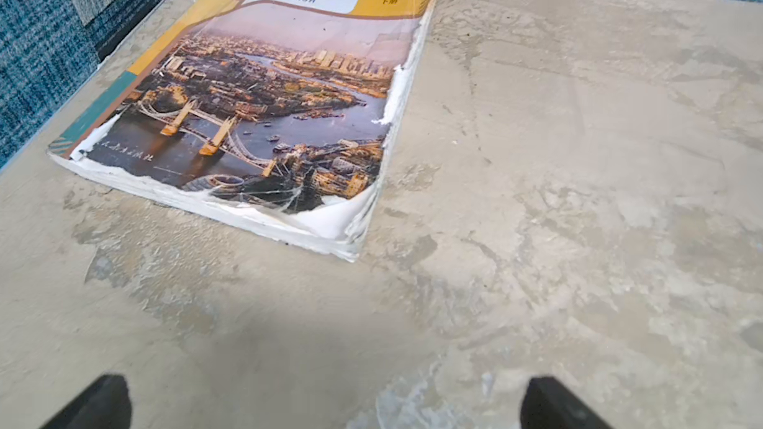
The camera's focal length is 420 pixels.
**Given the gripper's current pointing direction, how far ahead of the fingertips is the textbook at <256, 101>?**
17.0 centimeters.

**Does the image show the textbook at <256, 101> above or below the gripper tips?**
Above.

